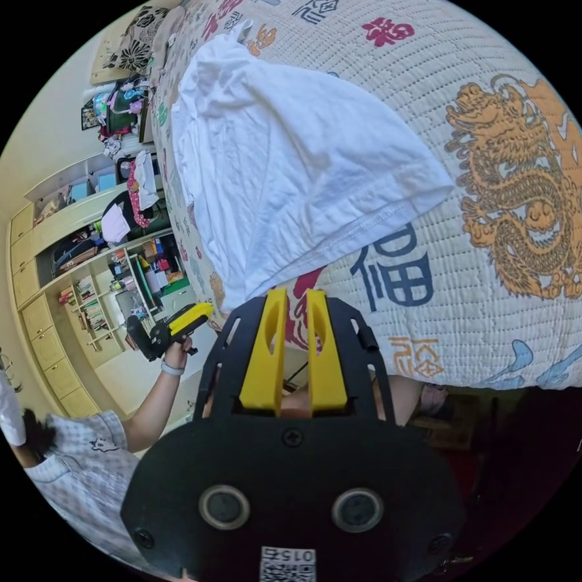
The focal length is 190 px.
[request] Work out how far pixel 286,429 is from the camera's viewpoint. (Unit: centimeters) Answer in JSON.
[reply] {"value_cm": 4.6}
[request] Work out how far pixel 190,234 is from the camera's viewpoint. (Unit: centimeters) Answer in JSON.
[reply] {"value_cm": 54.4}
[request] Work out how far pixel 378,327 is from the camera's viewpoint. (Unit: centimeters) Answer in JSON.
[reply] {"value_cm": 19.7}
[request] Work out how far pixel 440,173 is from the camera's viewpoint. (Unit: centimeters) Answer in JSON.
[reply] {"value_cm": 9.9}
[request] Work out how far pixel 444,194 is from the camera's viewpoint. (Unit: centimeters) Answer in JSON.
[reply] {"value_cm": 10.6}
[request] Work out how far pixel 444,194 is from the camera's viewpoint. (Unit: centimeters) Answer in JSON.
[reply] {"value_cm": 10.6}
